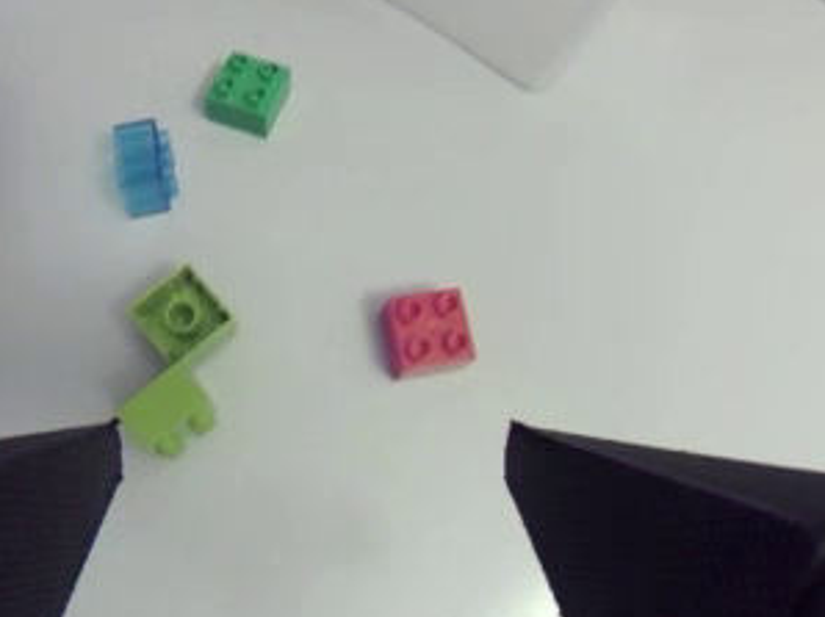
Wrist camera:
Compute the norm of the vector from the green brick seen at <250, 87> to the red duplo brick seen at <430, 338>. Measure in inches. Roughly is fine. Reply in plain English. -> Roughly 6 inches.
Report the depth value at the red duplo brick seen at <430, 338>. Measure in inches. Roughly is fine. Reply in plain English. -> That's 10 inches.
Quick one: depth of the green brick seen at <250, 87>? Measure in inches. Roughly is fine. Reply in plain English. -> I'd estimate 11 inches.
